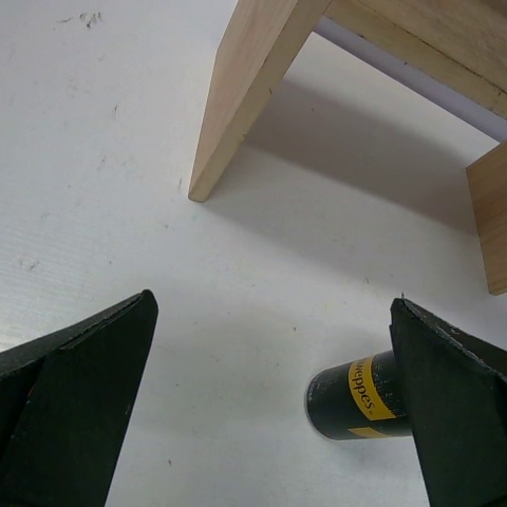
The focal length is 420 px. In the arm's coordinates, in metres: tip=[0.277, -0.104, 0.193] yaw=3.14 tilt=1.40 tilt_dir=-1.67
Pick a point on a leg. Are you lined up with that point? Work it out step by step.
Leg: pixel (266, 32)
Spot straight below the gripper: (153, 386)
Offset right in the image ≈ 0.000 m
Offset up in the image ≈ 0.182 m
Image right, in the arm's axes = (cos(yaw), sin(yaw)) = (cos(3.14), sin(3.14)) = (-1.000, 0.002)
Image up, in the arm's axes = (-sin(yaw), cos(yaw)) = (-0.002, -1.000)
Move = offset right × image right + offset up × image up = 0.000 × (-1.000, 0.002) + 0.182 × (-0.002, -1.000) = (0.000, -0.182) m
New position = tip + move = (0.277, -0.104) + (0.000, -0.182) = (0.277, -0.286) m
Distance to move = √(0.000² + (-0.182)²) = 0.182 m
Lined up (within 0.02 m)? 0.182 ≥ 0.02, so no
